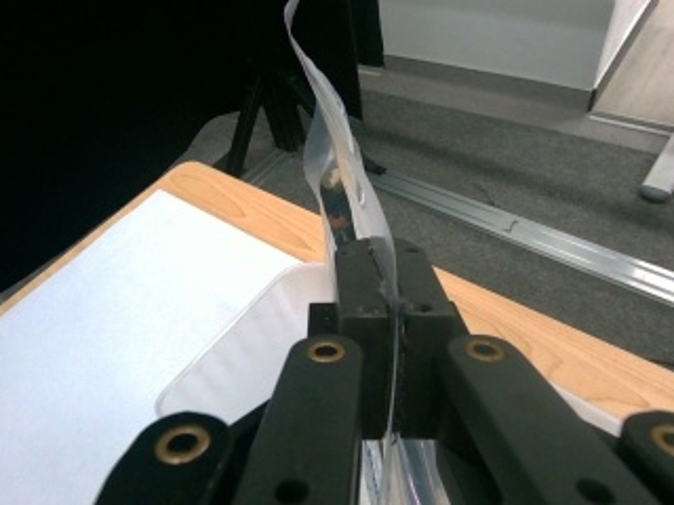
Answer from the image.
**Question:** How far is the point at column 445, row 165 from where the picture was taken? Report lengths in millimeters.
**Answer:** 1405 millimeters, roughly.

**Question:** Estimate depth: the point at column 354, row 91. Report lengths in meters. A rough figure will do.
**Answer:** Its depth is about 1.33 meters.

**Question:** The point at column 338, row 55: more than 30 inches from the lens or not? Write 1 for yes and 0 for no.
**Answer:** 1

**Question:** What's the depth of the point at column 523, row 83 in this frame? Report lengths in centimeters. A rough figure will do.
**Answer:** 150 centimeters.

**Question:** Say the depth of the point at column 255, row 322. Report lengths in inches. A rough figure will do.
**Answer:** 11 inches or so.

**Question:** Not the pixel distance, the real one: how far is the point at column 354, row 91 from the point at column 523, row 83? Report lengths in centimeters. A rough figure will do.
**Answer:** 59 centimeters

